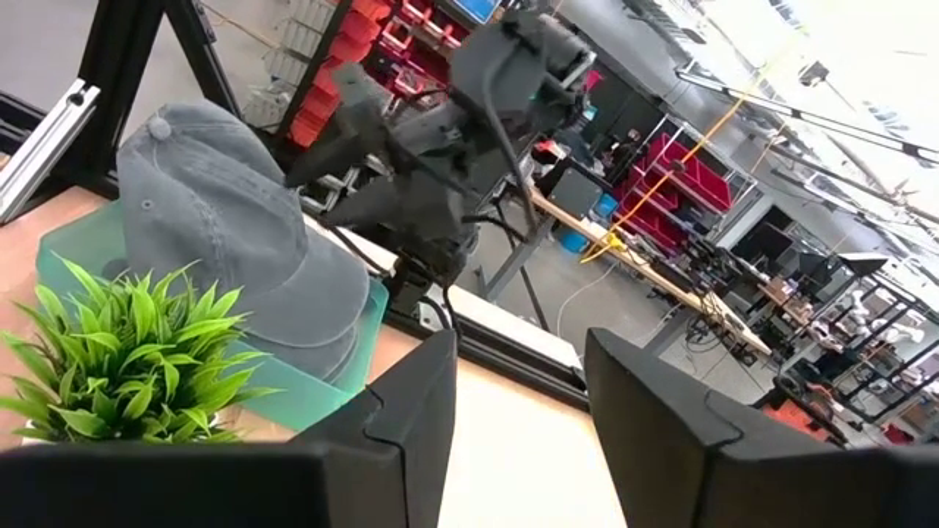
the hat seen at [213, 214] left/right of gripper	left
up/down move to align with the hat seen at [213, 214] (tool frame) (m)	0.030 down
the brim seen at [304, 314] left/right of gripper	left
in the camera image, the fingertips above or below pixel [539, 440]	above
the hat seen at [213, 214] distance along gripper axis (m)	0.241
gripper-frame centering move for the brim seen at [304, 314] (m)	0.154 to the left / 0.124 down
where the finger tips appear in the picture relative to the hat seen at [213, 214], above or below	below
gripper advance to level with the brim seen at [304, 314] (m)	0.267
